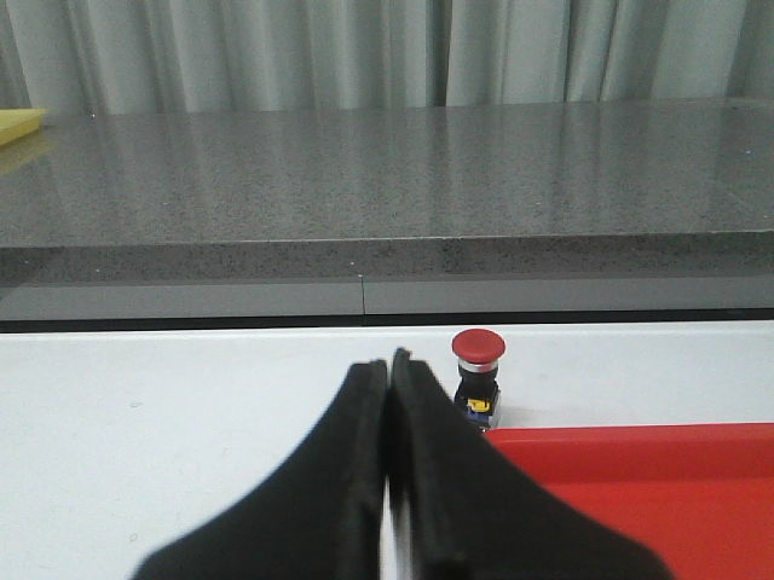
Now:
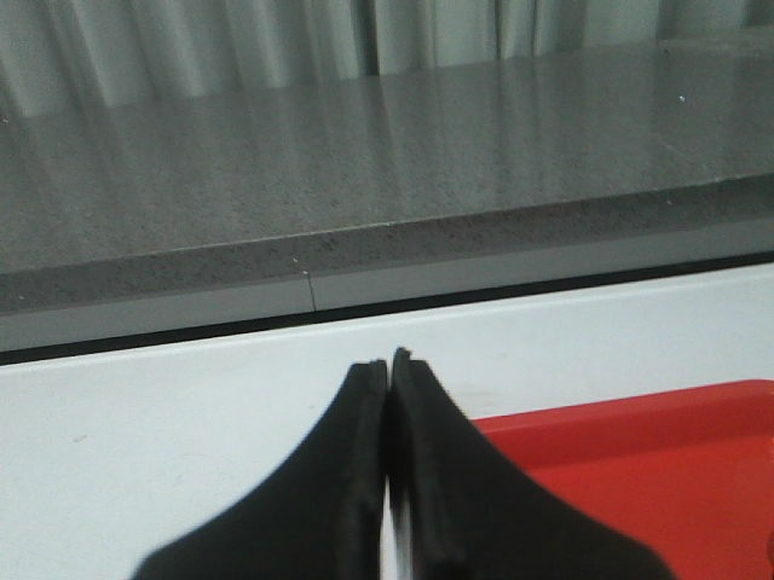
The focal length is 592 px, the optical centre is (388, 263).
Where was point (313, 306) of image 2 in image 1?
[363, 309]
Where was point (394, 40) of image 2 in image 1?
[464, 74]
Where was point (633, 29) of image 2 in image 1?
[702, 84]
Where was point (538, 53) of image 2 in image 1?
[605, 99]
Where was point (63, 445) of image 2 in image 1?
[121, 407]
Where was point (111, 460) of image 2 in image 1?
[164, 426]
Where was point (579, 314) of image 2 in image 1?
[625, 347]
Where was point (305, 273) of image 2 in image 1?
[360, 277]
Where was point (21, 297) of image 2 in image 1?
[98, 270]
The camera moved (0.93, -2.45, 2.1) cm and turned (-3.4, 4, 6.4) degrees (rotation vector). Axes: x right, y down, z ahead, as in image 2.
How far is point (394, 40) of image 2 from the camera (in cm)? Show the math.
Same point in image 1: (464, 74)
Lens distortion: small
With the camera's turn undone = (464, 74) rotated by (3.4, -4, -6.4) degrees = (400, 31)
Disparity in y = 31 - 40 = -9 px, too small to triangulate
Depth ≈ 105.8 cm
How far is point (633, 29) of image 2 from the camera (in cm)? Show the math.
Same point in image 1: (702, 84)
Lens distortion: small
With the camera's turn undone = (702, 84) rotated by (3.4, -4, -6.4) degrees = (634, 20)
Disparity in y = 20 - 29 = -9 px, too small to triangulate
Depth ≈ 109.4 cm
